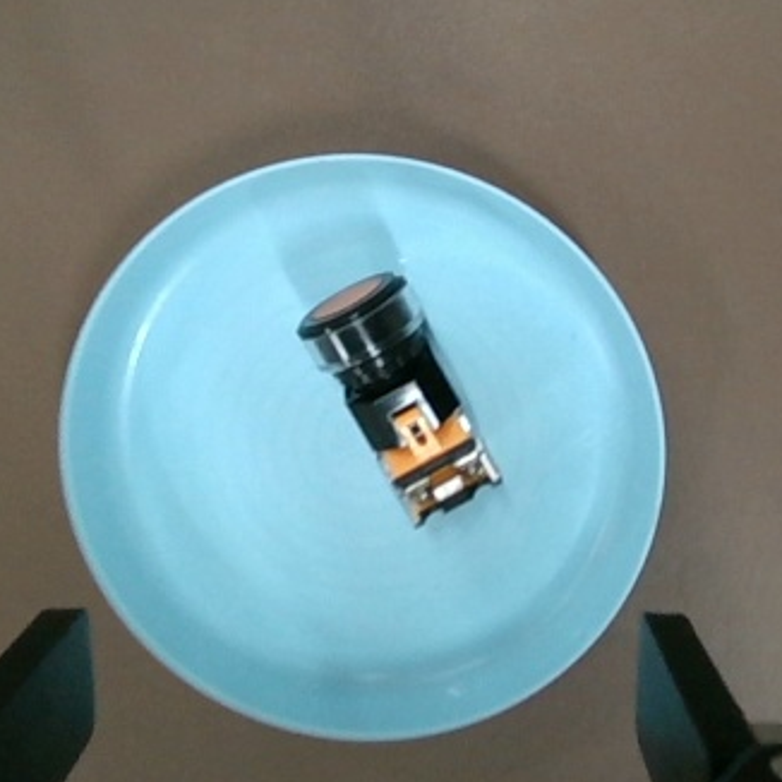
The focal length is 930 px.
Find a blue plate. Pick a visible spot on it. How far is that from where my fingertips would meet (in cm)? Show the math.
Where the fingertips would meet: at (364, 664), depth ≈ 16.4 cm
Blue plate: at (253, 543), depth ≈ 30.7 cm
Ahead = object depth − fingertip depth = 30.7 − 16.4 = 14.3 cm
Right of the fingertips ≈ -4.6 cm
Down from the fingertips ≈ 1.4 cm
Distance = √(ahead² + right² + down²) = √(14.3² + (-4.6)² + 1.4²) = 15.1 cm
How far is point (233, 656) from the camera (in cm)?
30.6
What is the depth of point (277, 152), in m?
0.291
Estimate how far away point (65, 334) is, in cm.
30.4
